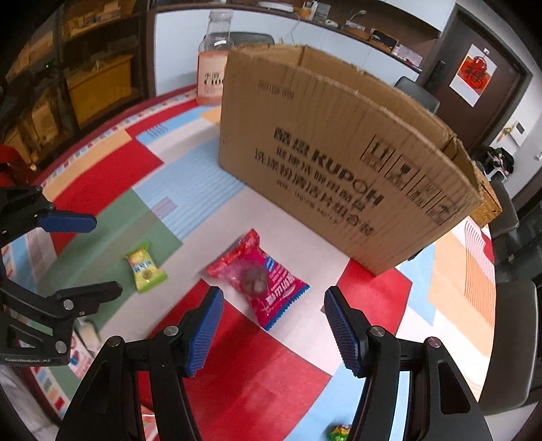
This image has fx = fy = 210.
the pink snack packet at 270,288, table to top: 2.9 centimeters.
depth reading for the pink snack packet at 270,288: 16.0 centimeters.
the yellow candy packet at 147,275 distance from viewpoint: 15.7 centimeters.
